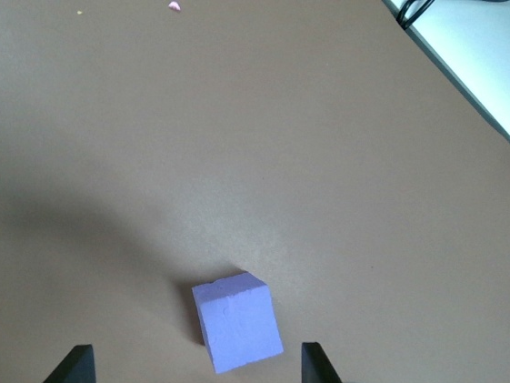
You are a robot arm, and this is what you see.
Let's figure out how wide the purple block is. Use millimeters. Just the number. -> 61
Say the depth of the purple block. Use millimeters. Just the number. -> 284
